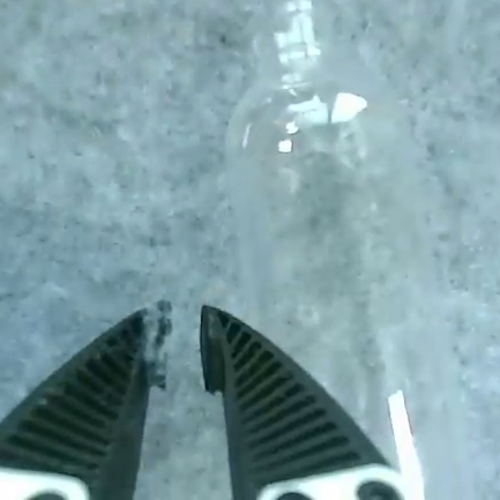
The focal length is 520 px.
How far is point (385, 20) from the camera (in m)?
0.147
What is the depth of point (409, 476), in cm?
13.5
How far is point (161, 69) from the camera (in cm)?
13.8
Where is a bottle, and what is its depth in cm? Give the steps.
Pixel: (331, 204)
Edges: (241, 266), (435, 241)
Size in pixels = √((435 - 241)² + (266 - 241)²) = 196 px
Physical size ≈ 5.4 cm
Distance = focal length × physical size / size in pixels = 520 × 5.4 / 196 = 14.3 cm
